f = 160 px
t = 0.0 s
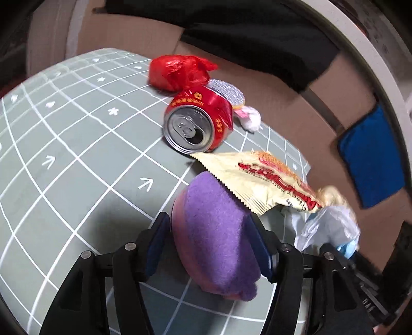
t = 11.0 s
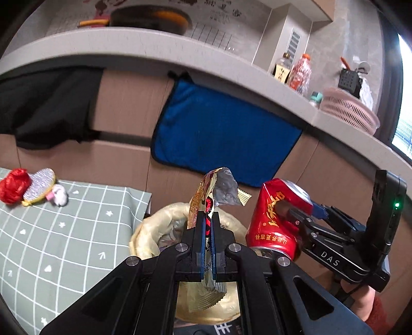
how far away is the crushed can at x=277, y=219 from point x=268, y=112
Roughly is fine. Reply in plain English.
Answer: Just about 11 inches.
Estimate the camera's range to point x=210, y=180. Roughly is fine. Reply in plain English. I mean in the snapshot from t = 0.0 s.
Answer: 5 inches, roughly.
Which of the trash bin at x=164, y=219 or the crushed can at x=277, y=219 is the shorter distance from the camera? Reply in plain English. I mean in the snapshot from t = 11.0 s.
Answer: The crushed can, I think.
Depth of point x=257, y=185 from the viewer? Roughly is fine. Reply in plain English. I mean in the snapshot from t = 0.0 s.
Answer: Looks like 5 inches.
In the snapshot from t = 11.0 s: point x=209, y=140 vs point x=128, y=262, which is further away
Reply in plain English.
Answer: The more distant is point x=209, y=140.
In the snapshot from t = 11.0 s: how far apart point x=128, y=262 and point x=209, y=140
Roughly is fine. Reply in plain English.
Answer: About 12 inches, straight-line.
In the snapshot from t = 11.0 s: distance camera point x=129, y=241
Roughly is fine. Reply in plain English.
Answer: I'd estimate 10 inches.
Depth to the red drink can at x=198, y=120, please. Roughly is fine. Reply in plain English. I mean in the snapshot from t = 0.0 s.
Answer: Roughly 6 inches from the viewpoint.
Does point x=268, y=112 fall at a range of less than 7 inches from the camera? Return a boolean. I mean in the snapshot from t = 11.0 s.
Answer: false
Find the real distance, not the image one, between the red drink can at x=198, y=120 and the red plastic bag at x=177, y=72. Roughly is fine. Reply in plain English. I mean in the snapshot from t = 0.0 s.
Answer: Roughly 4 inches in a straight line.
